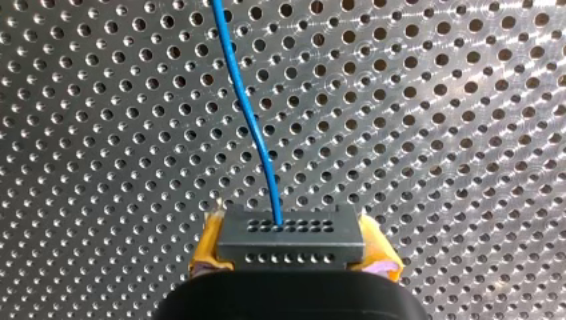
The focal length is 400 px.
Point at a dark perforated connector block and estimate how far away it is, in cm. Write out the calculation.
Position in the image: (317, 242)
Endpoints: (219, 237), (362, 237)
Apparent size = 362 - 219 = 143 px
Real size ≈ 4.0 cm
Distance from the camera = focal length × real size / apparent size = 400 × 4.0 / 143 = 11.2 cm
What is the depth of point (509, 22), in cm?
25.6
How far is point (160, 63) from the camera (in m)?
0.283
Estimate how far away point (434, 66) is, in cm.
27.0
